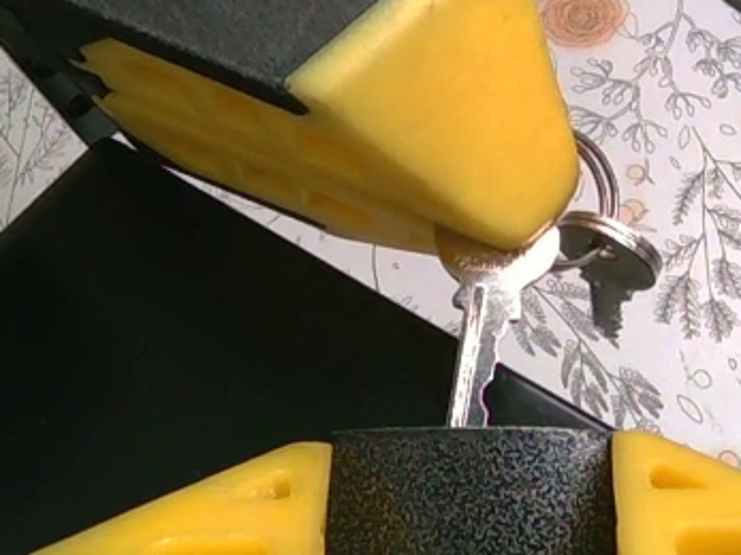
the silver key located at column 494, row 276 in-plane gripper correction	right by 0.004 metres; up by 0.014 metres
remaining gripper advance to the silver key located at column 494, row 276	0.021 metres
